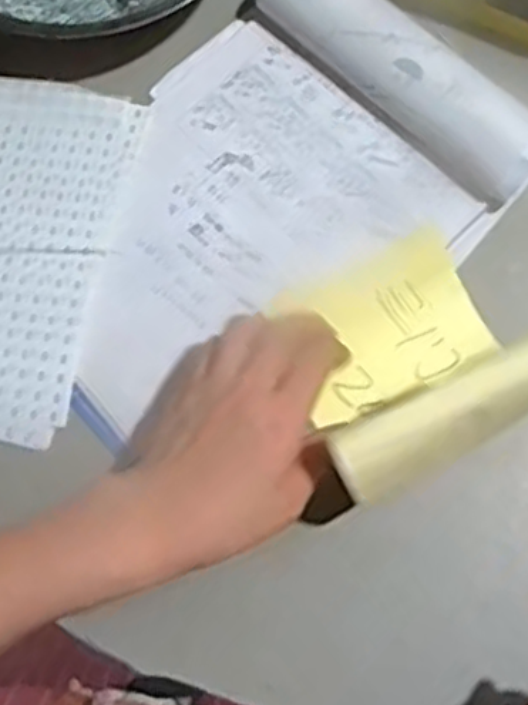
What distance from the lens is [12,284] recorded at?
569mm

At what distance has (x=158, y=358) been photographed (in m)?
0.57

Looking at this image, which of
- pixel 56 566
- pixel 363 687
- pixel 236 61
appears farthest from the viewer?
pixel 236 61

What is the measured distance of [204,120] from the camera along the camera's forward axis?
1.926 ft

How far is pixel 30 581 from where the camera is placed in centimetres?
43.6

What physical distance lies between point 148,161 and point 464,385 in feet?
0.85

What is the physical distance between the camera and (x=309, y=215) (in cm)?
57.3

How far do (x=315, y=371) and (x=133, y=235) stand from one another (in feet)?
0.53

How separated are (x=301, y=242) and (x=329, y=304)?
4.5 cm

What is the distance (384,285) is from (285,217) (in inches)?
3.10

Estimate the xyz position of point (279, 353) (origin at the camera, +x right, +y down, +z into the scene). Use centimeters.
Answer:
(0.8, -0.1, 49.1)

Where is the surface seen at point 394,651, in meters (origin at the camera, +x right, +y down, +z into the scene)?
(0.073, 0.162, 0.535)

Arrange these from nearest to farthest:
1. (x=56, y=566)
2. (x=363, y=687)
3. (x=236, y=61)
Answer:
(x=56, y=566) < (x=363, y=687) < (x=236, y=61)

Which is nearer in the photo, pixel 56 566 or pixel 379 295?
pixel 56 566

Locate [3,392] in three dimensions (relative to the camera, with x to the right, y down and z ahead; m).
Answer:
(-0.159, 0.022, 0.561)

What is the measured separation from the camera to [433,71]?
54.4 centimetres

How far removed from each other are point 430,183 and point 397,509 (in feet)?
0.66

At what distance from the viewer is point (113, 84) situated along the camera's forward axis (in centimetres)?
61.4

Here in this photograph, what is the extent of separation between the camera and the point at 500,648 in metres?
0.53

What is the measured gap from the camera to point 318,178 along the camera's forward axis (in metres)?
0.57

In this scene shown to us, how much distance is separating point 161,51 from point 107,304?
19.0 centimetres

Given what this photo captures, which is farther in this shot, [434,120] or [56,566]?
[434,120]
